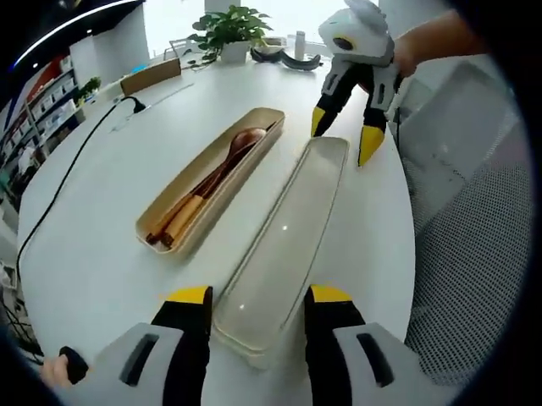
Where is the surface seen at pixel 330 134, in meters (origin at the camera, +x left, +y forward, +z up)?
(-0.101, 0.251, 0.109)

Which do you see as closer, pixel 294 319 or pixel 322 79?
pixel 294 319

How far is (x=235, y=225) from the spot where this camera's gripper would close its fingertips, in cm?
4.9

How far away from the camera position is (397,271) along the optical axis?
0.411 feet

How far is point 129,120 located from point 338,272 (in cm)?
51.1

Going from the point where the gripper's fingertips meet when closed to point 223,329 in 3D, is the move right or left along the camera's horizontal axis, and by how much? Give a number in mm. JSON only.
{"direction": "left", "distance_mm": 25}

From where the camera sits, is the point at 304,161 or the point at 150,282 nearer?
the point at 150,282

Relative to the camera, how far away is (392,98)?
0.419 feet

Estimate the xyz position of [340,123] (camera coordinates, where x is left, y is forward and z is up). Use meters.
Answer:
(-0.135, 0.280, 0.148)

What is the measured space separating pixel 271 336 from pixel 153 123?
0.390m

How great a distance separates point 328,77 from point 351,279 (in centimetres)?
24.3

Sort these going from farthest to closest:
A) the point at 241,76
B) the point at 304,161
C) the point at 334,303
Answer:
the point at 241,76 > the point at 304,161 > the point at 334,303

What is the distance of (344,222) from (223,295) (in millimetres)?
122

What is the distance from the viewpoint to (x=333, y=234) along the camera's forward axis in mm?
150

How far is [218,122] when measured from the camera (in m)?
0.265

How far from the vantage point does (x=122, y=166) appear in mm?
206

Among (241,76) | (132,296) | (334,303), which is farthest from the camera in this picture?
(241,76)

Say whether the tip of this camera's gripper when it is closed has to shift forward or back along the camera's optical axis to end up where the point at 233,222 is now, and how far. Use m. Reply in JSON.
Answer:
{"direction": "forward", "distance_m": 0.030}

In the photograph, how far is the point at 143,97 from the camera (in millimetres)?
436

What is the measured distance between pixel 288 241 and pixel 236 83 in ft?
1.568

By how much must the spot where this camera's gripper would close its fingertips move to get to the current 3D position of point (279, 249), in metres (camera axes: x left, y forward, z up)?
(-0.013, 0.009, 0.017)

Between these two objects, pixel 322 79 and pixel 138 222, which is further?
pixel 322 79

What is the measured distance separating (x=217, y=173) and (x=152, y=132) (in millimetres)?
202

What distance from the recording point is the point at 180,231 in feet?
0.458

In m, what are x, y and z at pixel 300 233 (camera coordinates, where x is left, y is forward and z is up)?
(-0.028, 0.140, -0.023)

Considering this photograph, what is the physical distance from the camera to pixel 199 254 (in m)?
0.136

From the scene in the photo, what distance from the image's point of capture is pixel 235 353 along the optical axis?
85mm
